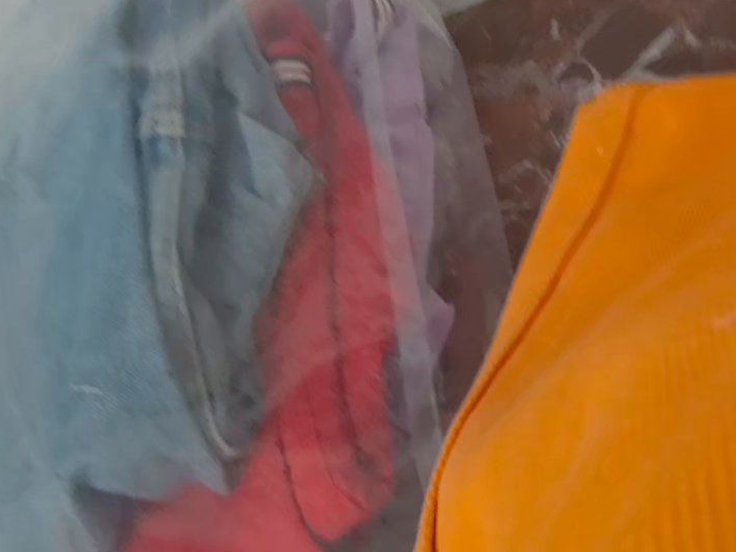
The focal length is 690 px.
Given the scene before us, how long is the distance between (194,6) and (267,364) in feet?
0.527

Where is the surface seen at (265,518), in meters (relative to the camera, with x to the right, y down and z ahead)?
(-0.035, 0.087, 0.293)

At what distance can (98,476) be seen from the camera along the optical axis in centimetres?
28.1

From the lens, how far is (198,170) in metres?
0.304

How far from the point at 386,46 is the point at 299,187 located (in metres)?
0.099

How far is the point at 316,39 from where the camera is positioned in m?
0.374

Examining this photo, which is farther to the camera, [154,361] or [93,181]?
[93,181]

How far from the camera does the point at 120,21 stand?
0.349 meters

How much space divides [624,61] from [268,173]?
6.44 inches

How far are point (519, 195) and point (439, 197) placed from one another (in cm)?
3.8

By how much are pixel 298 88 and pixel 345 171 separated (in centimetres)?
4.9

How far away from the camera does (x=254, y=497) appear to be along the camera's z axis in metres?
0.294

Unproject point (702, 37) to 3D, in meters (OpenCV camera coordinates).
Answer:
(0.146, -0.100, 0.281)

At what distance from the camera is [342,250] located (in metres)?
0.311

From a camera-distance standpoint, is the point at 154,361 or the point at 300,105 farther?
the point at 300,105

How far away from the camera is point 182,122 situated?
1.022 feet

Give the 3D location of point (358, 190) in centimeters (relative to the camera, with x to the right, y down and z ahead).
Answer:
(-0.1, -3.6, 32.5)

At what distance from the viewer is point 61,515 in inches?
11.72

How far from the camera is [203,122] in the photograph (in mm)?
314

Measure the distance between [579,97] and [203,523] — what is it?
23.4 centimetres
